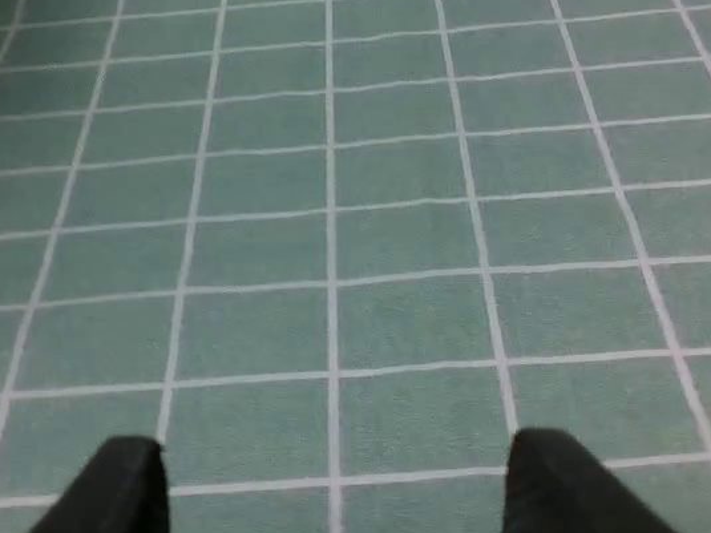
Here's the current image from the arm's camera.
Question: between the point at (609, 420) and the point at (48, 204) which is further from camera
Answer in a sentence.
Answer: The point at (48, 204) is further away.

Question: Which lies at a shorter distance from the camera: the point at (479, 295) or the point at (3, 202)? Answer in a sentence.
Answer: The nearer one is the point at (479, 295).

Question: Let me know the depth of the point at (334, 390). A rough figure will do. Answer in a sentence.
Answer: I'd estimate 0.34 meters.

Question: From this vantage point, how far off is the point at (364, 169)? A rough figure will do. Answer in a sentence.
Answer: The camera is 0.43 meters from the point at (364, 169).

